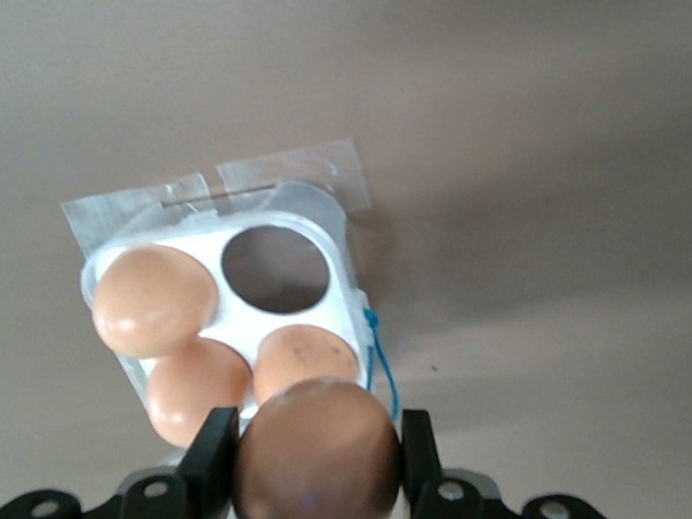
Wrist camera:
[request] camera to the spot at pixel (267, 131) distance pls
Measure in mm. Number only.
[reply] 221
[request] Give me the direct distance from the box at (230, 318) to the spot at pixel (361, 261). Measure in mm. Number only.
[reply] 59
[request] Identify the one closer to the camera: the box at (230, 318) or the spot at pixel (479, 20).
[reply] spot at pixel (479, 20)
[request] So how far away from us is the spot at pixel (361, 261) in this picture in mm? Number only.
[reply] 247
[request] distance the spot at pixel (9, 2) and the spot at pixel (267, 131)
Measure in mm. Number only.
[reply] 102
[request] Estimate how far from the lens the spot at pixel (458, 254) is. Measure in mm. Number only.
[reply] 241
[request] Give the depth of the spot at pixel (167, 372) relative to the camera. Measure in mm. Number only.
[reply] 224
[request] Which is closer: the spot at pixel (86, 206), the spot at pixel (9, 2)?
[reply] spot at pixel (9, 2)
